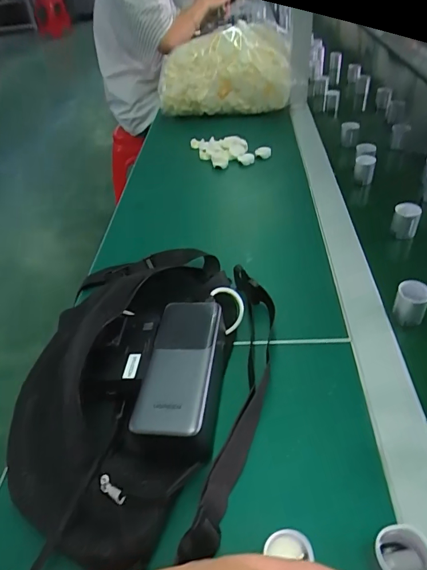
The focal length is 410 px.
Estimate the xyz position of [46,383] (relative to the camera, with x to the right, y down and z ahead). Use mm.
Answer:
(-148, 88, 364)

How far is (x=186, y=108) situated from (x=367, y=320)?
25.25 inches

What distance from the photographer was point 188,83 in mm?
817

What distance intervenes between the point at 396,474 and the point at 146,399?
191 mm

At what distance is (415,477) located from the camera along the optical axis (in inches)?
11.67

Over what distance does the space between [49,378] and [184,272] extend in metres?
0.169

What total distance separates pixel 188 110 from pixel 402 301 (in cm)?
63.3

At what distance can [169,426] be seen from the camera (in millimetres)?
290

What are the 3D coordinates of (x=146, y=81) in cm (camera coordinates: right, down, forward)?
(-21.6, -65.5, 131.6)

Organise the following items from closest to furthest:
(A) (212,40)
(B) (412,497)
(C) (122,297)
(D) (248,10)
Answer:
(B) (412,497) < (C) (122,297) < (A) (212,40) < (D) (248,10)

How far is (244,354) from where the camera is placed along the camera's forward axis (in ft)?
1.311

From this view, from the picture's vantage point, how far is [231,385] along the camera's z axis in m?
0.385

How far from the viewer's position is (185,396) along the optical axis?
303 millimetres

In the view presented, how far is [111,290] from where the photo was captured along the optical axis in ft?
1.354

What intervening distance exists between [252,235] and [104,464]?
0.518m

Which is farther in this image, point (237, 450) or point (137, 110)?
point (137, 110)

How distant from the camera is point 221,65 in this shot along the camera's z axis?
0.782 meters

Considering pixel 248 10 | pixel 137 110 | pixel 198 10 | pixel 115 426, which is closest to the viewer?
pixel 115 426

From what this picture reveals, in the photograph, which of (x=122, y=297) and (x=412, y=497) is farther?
(x=122, y=297)

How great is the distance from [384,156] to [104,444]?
2.182ft

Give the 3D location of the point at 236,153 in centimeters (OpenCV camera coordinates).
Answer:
(3.9, -22.7, 70.7)

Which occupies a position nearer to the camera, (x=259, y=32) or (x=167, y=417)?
(x=167, y=417)

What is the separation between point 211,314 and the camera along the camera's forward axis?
14.21 inches
